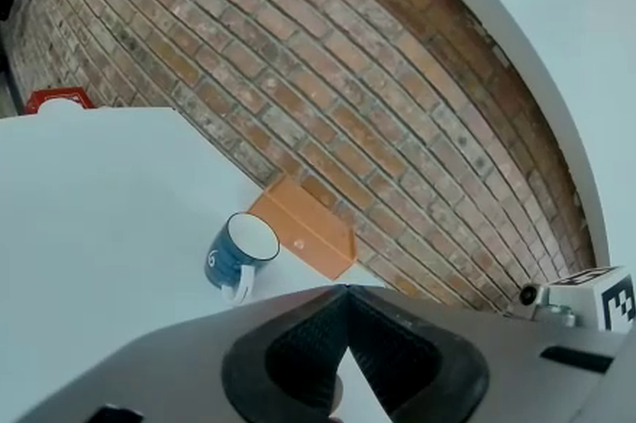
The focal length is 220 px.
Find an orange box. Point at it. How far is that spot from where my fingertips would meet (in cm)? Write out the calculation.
Where the fingertips would meet: at (355, 282), depth ≈ 11.0 cm
Orange box: at (300, 220), depth ≈ 42.0 cm
Forward = object depth - fingertip depth = 42.0 - 11.0 = 31.0 cm
Right of the fingertips ≈ -8.5 cm
Down from the fingertips ≈ 2.4 cm
Straight-line distance = √(forward² + right² + down²) = √(31.0² + (-8.5)² + 2.4²) = 32.2 cm
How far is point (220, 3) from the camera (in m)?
0.414
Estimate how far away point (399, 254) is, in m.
0.596
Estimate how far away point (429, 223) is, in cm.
57.2
